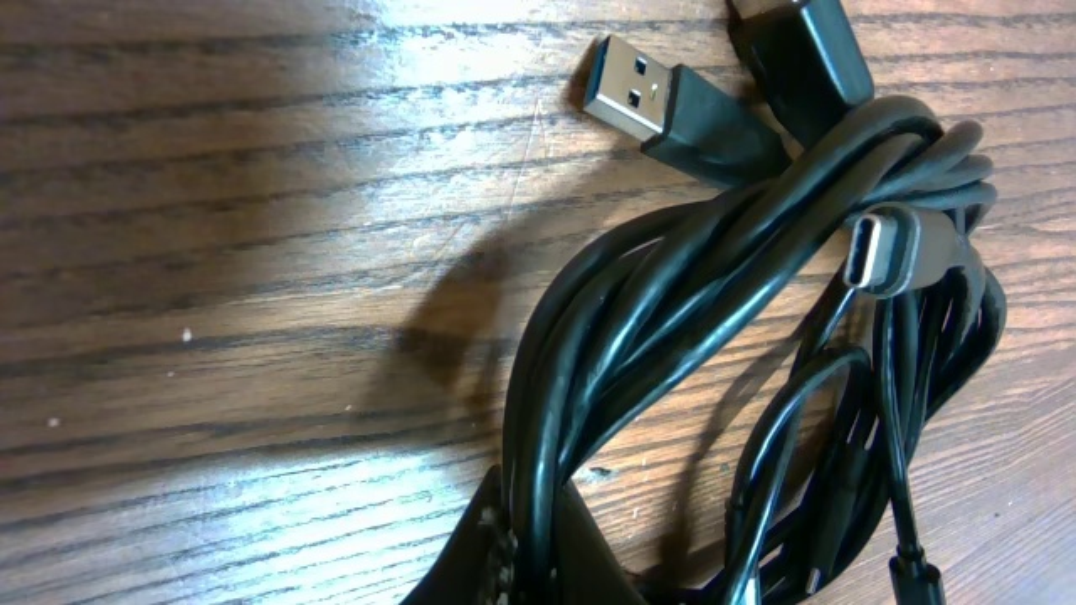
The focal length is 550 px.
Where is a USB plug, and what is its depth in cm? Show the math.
Position in the image: (656, 101)
Edge pixels: (656, 159), (709, 83)
Apparent size = √((709 - 656)² + (159 - 83)²) = 93 px
Physical size ≈ 1.6 cm
Depth = focal length · physical size / apparent size = 550 · 1.6 / 93 = 9.5 cm
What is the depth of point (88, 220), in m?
0.07
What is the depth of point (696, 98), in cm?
9.4
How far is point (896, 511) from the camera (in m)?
0.14
